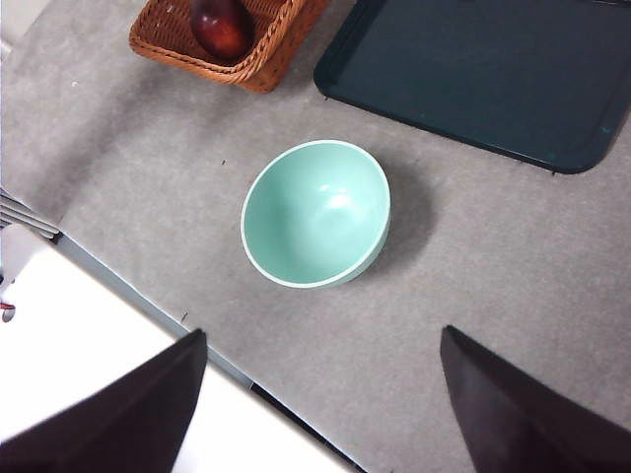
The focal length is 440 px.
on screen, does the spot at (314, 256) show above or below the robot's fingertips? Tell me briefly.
In the picture, the spot at (314, 256) is above the robot's fingertips.
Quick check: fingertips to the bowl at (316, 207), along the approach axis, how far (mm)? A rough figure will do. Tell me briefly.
Approx. 270 millimeters.
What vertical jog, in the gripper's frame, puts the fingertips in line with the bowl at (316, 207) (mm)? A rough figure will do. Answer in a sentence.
The gripper should go 47 millimeters down.
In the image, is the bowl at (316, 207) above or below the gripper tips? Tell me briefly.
The bowl at (316, 207) appears above the gripper tips in the image.
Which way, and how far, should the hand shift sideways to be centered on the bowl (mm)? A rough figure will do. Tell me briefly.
From here, 6 millimeters left.
